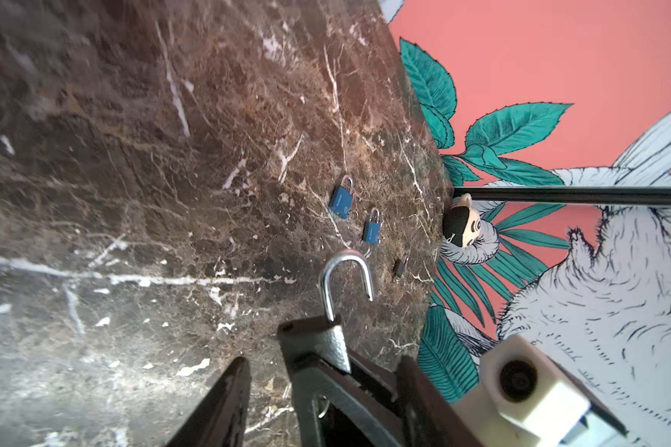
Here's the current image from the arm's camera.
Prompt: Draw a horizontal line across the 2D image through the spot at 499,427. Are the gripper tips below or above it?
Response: above

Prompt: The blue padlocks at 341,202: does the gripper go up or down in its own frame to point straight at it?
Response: down

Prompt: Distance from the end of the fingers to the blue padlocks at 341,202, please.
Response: 0.307 m

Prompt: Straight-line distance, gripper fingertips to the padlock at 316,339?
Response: 0.029 m

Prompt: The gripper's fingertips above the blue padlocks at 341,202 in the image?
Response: no

